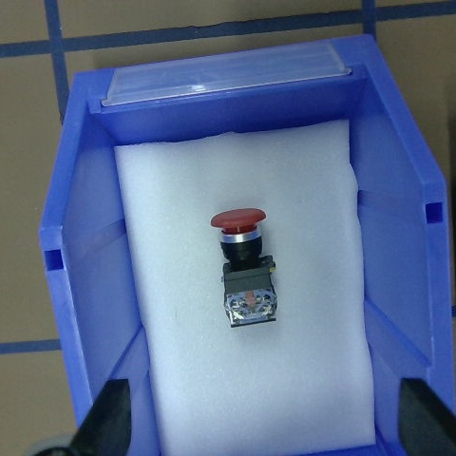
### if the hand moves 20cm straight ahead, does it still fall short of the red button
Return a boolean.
false

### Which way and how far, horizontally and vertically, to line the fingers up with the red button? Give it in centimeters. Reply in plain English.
1.2cm left and 4.8cm up, roughly.

